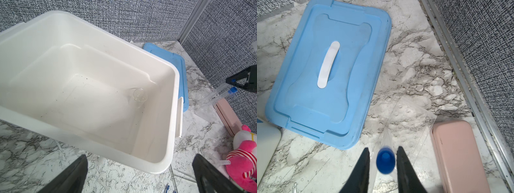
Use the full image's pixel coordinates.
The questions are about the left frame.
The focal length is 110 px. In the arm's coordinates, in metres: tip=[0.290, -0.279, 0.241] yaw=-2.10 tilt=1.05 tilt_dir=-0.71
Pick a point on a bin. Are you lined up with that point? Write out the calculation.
Bin: at (176, 79)
Where the gripper would land, going straight down: (124, 164)
Offset right in the image ≈ 0.109 m
Offset up in the image ≈ 0.162 m
Image right, in the arm's axes = (cos(yaw), sin(yaw)) = (cos(-2.10), sin(-2.10)) = (-0.505, -0.863)
Image up, in the arm's axes = (-sin(yaw), cos(yaw)) = (0.863, -0.505)
Move = offset right · image right + offset up · image up = 0.109 · (-0.505, -0.863) + 0.162 · (0.863, -0.505) = (0.085, -0.176) m
Goal = tip + move = (0.290, -0.279) + (0.085, -0.176) = (0.375, -0.455) m
Distance to move = √(0.085² + (-0.176)²) = 0.195 m
Lined up (within 0.02 m)? 0.195 ≥ 0.02, so no
